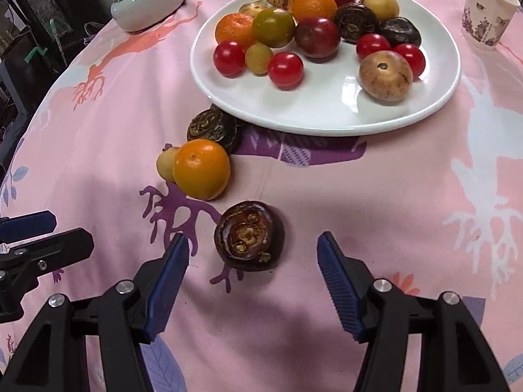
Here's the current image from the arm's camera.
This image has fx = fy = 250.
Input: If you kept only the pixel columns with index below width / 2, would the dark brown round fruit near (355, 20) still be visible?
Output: no
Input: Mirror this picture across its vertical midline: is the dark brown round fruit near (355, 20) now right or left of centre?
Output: left
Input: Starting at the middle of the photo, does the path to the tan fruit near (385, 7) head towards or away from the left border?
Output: away from
